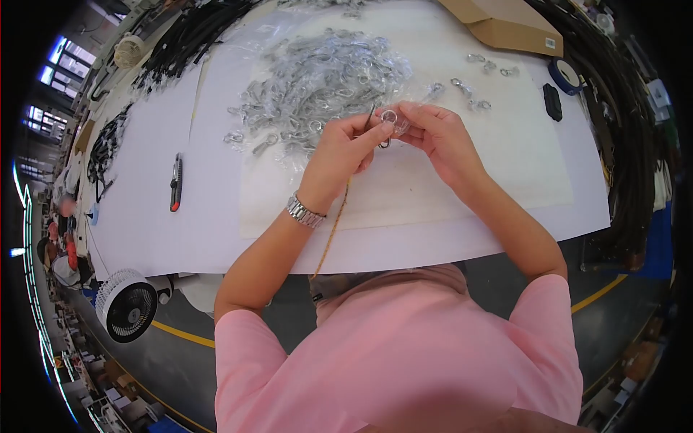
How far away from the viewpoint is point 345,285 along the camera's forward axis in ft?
1.640

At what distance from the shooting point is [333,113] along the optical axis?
350 millimetres

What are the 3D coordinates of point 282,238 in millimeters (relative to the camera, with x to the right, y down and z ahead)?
(-95, 29, 294)

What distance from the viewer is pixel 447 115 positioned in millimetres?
262

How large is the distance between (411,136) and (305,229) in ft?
0.717

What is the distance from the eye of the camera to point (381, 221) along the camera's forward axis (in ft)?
1.160

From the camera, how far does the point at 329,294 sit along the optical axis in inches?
20.00

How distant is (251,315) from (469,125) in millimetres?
505

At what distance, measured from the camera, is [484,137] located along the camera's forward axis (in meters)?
0.345

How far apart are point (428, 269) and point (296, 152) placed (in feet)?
1.224

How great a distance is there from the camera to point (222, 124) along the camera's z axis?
423 millimetres

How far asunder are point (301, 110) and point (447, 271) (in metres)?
0.479

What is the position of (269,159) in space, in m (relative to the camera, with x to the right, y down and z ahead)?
(-0.157, -0.109, 0.392)

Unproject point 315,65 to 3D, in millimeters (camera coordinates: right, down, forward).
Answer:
(-65, -276, 331)

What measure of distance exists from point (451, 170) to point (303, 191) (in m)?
0.193

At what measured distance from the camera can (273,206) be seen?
1.235 feet

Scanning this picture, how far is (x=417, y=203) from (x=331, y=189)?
150mm

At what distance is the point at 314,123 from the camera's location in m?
0.361
